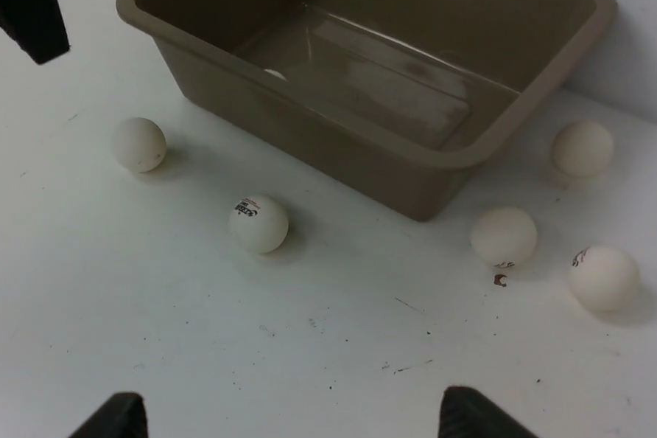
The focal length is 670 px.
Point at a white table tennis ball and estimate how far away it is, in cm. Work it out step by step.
Pixel: (257, 216)
Endpoints: (238, 202), (280, 244)
Span in pixels = √((280 − 238)² + (244 − 202)²) = 59 px
Actual span ≈ 3.9 cm
Depth = focal length × actual span / span in pixels = 670 × 3.9 / 59 = 44.3 cm
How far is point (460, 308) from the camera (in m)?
0.428
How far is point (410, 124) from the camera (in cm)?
53.2
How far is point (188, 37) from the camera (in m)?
0.466
